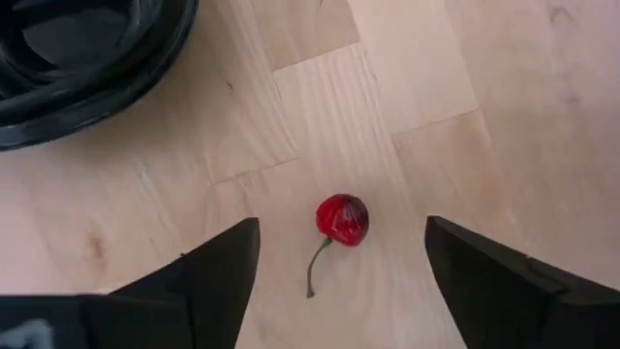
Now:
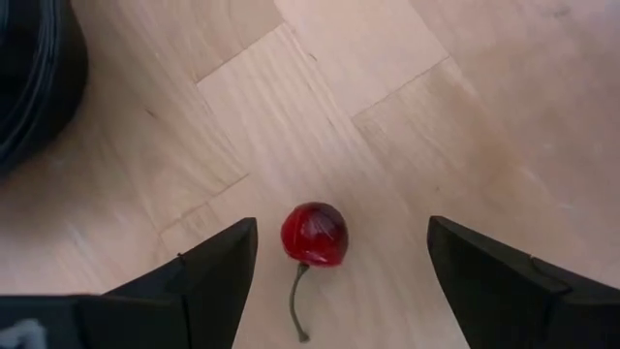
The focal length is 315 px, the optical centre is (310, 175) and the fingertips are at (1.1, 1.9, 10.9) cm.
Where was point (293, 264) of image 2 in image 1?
[320, 237]
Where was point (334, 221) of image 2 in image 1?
[361, 213]
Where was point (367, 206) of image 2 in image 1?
[386, 207]
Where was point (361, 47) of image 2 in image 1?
[415, 80]
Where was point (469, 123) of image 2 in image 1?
[478, 164]
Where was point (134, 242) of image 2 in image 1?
[190, 187]
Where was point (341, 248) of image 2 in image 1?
[361, 234]
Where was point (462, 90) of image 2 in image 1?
[480, 138]
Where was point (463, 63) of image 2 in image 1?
[488, 117]
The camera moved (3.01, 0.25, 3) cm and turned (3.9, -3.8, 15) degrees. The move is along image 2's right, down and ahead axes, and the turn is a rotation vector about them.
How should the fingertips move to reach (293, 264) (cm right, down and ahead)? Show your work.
In image 1: (320, 237)
Lens distortion: small
Corrected for the turn = (320, 237) rotated by (-3.9, 3.8, -15) degrees = (360, 252)
Disparity in x = 360 - 293 = 67 px
Pixels from centre = 360 - 310 = 50 px
Depth = (focal length × move right - pixels from centre × move ahead) / disparity = (315 × 3.01 - 50 × 3) / 67 = (948.15 - 150) / 67 = 798.15 / 67 = 11.9 cm
Right of the camera = (x - centre x) × depth / focal length = (293 - 310) × 11.9 / 315 = -0.6 cm
Down from the camera = (y - centre y) × depth / focal length = (264 - 175) × 11.9 / 315 = 3.4 cm
Offset = (right, down, depth) - fingertips = (-0.6, 3.4, 11.9) - (1.1, 1.9, 10.9) = (-1.7, 1.5, 1.0) cm
Would the fingertips close on that exact spot? maybe
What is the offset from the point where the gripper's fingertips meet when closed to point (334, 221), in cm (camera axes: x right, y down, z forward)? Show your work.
In image 1: (361, 213)
Lens distortion: small
Corrected for the turn = (361, 213) rotated by (-3.9, 3.8, -15) degrees = (394, 218)
Disparity in x = 394 - 334 = 60 px
Pixels from centre = 394 - 310 = 84 px
Depth = (focal length × move right - pixels from centre × move ahead) / disparity = (315 × 3.01 - 84 × 3) / 60 = (948.15 - 252) / 60 = 696.15 / 60 = 11.6 cm
Right of the camera = (x - centre x) × depth / focal length = (334 - 310) × 11.6 / 315 = 0.9 cm
Down from the camera = (y - centre y) × depth / focal length = (221 - 175) × 11.6 / 315 = 1.7 cm
Offset = (right, down, depth) - fingertips = (0.9, 1.7, 11.6) - (1.1, 1.9, 10.9) = (-0.2, -0.2, 0.7) cm
Would the fingertips close on that exact spot? maybe
